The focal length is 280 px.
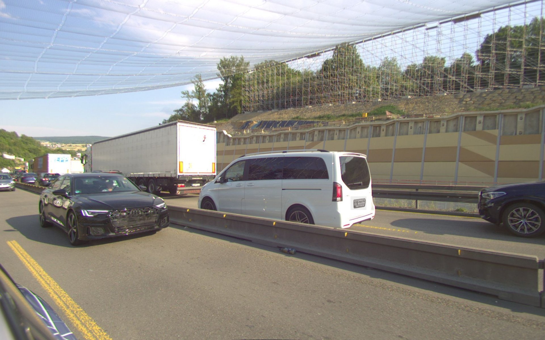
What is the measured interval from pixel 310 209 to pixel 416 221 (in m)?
3.73

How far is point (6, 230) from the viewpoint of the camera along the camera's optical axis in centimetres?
732

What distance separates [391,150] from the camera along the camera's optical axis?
2055 inches

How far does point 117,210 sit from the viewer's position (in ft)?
22.6

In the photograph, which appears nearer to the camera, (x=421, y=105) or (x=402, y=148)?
(x=402, y=148)

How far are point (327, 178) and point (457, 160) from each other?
4929 cm

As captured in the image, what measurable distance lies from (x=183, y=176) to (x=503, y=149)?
47718 millimetres

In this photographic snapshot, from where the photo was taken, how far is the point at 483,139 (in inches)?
1718

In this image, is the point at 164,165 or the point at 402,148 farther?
the point at 402,148

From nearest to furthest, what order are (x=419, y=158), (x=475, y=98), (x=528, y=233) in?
(x=528, y=233), (x=419, y=158), (x=475, y=98)

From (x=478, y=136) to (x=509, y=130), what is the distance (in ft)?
12.7

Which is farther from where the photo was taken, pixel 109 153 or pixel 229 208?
pixel 109 153

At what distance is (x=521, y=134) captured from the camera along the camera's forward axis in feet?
135

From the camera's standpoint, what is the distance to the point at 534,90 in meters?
53.8

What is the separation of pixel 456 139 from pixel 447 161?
11.9 feet

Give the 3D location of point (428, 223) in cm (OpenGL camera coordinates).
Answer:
(443, -145, -782)

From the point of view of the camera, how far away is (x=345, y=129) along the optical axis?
195 ft

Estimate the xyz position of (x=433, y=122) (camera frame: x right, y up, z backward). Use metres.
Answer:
(28.64, 7.88, -49.17)

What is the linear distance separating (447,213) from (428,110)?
62.4 m

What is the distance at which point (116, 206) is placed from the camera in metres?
6.72

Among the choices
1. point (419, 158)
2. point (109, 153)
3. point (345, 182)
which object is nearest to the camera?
point (345, 182)

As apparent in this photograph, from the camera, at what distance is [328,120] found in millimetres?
76604

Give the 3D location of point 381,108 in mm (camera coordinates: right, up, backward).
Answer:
(28080, 14700, -70461)
